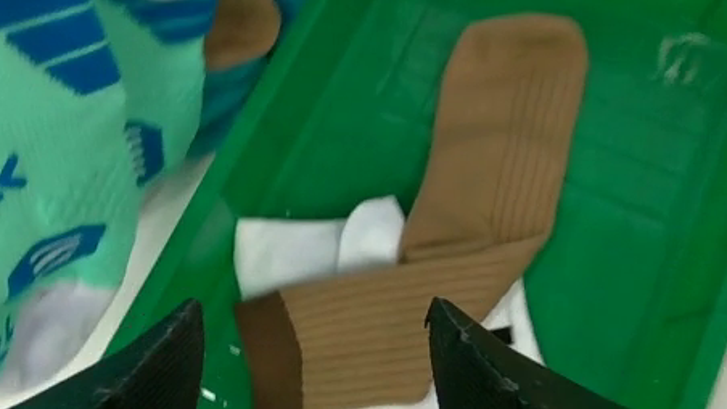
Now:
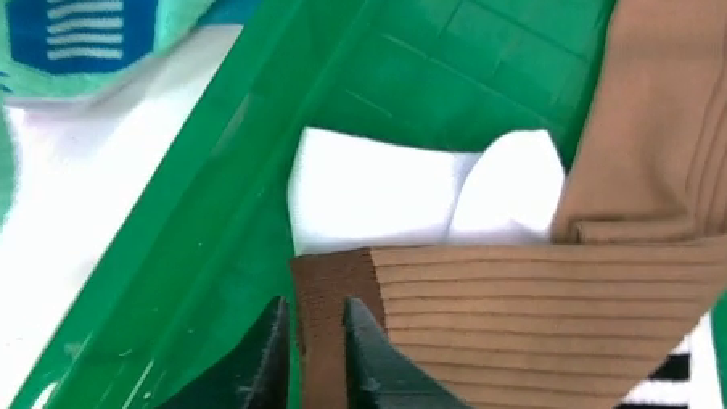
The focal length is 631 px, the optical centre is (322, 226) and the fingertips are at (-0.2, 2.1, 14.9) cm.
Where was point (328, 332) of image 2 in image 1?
[260, 349]
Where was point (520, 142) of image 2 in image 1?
[371, 205]
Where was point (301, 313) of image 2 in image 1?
[242, 339]
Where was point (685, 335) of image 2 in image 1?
[494, 312]
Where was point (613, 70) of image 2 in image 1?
[436, 151]
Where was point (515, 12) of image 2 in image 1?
[379, 124]
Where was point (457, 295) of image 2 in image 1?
[337, 309]
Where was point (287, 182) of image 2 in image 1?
[233, 256]
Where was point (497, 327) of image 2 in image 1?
[366, 325]
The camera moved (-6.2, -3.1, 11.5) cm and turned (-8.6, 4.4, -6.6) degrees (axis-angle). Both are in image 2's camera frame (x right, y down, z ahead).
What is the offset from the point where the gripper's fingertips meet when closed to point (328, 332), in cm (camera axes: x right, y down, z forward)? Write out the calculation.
In image 1: (260, 349)
Lens distortion: small
Without the rotation = (260, 349) rotated by (8.6, -4.4, 6.6) degrees = (204, 243)
Parallax in x = 204 − 328 = -124 px
Pixels from centre = 204 − 322 = -118 px
Depth = (focal length × move right − pixels from centre × move ahead) / parallax = (631 × (-6.2) − (-118) × 11.5) / (-124) = (-3912.2 − (-1357)) / (-124) = -2555.2 / (-124) = 20.6 cm
Right of the camera = (x − centre x) × depth / focal length = (328 − 322) × 20.6 / 631 = 0.2 cm
Down from the camera = (y − centre y) × depth / focal length = (332 − 226) × 20.6 / 631 = 3.5 cm
From the fingertips = (right, down, depth) − fingertips = (0.2, 3.5, 20.6) − (-0.2, 2.1, 14.9) = (0.4, 1.4, 5.7) cm
Is that point where the fingertips would close? no
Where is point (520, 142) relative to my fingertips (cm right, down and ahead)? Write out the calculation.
In image 1: (371, 205)
Lens distortion: small
Without the rotation = (371, 205) rotated by (8.6, -4.4, 6.6) degrees = (330, 112)
Parallax in x = 330 − 520 = -190 px
Pixels from centre = 330 − 322 = 8 px
Depth = (focal length × move right − pixels from centre × move ahead) / parallax = (631 × (-6.2) − 8 × 11.5) / (-190) = (-3912.2 − 92) / (-190) = -4004.2 / (-190) = 21.1 cm
Right of the camera = (x − centre x) × depth / focal length = (520 − 322) × 21.1 / 631 = 6.6 cm
Down from the camera = (y − centre y) × depth / focal length = (142 − 226) × 21.1 / 631 = -2.8 cm
From the fingertips = (right, down, depth) − fingertips = (6.6, -2.8, 21.1) − (-0.2, 2.1, 14.9) = (6.8, -4.9, 6.2) cm
Is that point where the fingertips would close? no
